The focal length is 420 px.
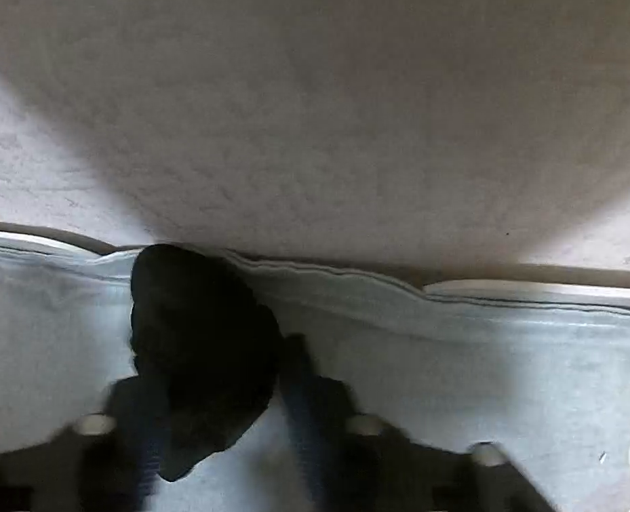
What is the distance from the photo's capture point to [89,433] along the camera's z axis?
7.3 cm

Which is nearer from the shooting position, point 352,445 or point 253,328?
point 352,445

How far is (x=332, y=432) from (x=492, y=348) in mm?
63

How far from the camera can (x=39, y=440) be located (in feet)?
0.457

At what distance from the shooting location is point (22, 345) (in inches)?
6.02

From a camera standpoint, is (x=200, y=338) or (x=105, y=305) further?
(x=105, y=305)

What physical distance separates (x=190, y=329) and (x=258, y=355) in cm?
2.1

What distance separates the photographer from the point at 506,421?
114mm

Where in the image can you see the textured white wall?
(225, 13)

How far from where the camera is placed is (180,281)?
0.118 meters

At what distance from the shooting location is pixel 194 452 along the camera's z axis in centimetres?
11.0

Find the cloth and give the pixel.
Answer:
[496,386]

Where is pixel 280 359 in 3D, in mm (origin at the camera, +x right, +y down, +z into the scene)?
(-10, 30, 121)

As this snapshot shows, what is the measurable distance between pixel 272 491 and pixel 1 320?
0.493 ft

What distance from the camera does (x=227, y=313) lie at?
4.68 inches

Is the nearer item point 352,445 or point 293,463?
point 352,445

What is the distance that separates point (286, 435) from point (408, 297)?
0.058 m

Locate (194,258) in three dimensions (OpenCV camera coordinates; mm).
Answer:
(-36, 1, 123)

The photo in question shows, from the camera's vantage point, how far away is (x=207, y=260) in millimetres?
125
